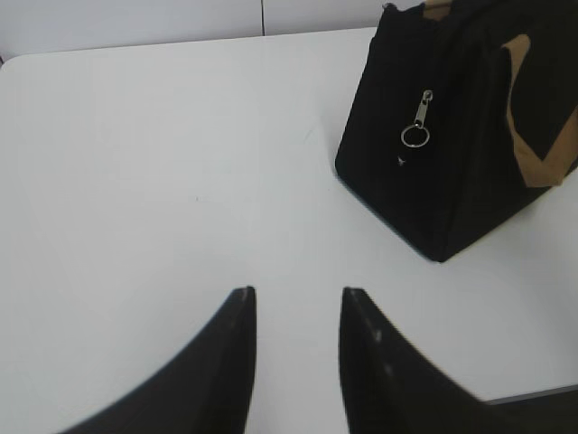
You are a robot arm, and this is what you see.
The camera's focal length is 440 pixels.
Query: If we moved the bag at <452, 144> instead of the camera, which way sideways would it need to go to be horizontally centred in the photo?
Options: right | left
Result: left
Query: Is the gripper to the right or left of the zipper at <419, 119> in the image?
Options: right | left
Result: left
